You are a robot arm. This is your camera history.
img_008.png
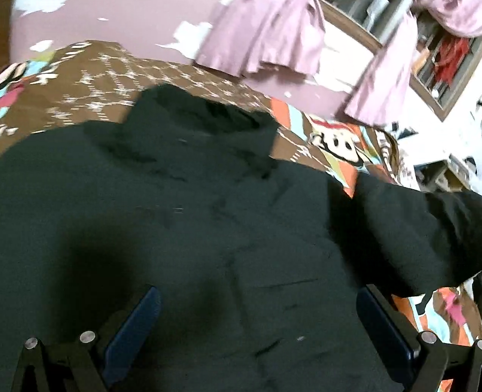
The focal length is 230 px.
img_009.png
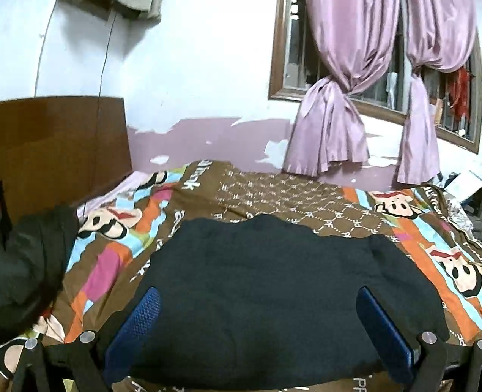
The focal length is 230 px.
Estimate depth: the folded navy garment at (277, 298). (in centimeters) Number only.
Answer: 26.4
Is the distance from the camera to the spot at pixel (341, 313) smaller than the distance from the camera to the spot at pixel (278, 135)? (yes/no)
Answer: Yes
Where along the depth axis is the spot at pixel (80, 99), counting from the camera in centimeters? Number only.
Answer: 80.8
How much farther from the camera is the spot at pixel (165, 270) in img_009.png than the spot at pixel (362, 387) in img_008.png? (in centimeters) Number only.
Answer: 15.4
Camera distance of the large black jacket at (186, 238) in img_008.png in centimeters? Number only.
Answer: 22.5
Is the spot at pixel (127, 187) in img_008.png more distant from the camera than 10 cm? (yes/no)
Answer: Yes
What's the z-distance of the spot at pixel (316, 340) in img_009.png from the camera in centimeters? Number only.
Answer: 22.3
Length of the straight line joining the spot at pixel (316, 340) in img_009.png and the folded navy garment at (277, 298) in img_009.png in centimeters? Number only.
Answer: 7.3
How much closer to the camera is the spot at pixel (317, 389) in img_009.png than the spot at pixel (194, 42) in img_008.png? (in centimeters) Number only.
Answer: 55.5
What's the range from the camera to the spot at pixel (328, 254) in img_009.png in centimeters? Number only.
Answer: 34.2
